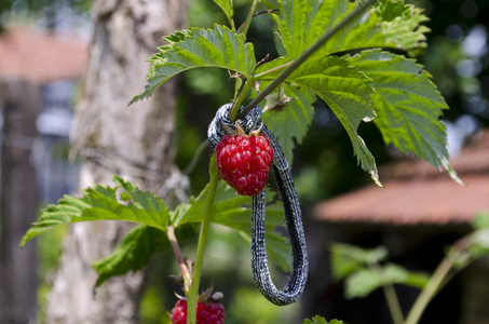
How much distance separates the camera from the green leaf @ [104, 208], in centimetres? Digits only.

32.5

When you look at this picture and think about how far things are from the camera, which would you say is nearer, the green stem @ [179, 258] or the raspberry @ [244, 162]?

raspberry

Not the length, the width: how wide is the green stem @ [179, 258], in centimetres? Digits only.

0.2

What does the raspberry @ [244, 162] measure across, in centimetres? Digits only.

2.0

